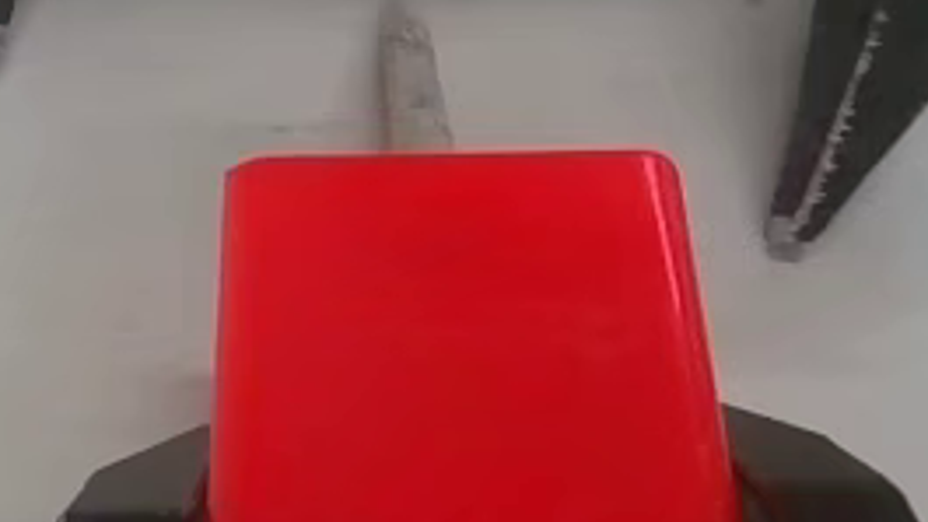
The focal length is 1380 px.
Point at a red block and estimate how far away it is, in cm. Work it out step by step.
Location: (471, 390)
Endpoints: (215, 443), (726, 443)
Span in pixels = 726 − 215 = 511 px
True span ≈ 2.9 cm
Depth = focal length × true span / span in pixels = 1380 × 2.9 / 511 = 7.8 cm
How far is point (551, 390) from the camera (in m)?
0.078
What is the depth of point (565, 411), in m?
0.077
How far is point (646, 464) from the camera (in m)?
0.075
